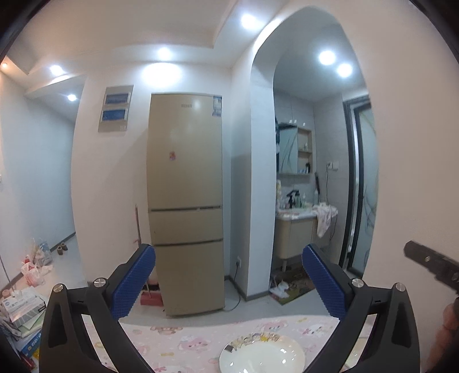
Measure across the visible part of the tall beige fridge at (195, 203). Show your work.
Real size ≈ 50.2 cm
Edge pixels: (148, 204), (222, 203)
Apparent size = √((222 − 148)² + (204 − 203)²) = 74 px
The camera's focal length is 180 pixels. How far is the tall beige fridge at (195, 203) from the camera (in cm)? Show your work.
Depth = focal length × real size / apparent size = 180 × 50.2 / 74 = 122.1 cm
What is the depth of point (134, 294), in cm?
7.8
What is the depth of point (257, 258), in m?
1.46
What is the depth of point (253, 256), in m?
1.44
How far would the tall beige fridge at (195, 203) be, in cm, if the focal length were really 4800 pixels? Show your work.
Depth = focal length × real size / apparent size = 4800 × 50.2 / 74 = 3256.2 cm
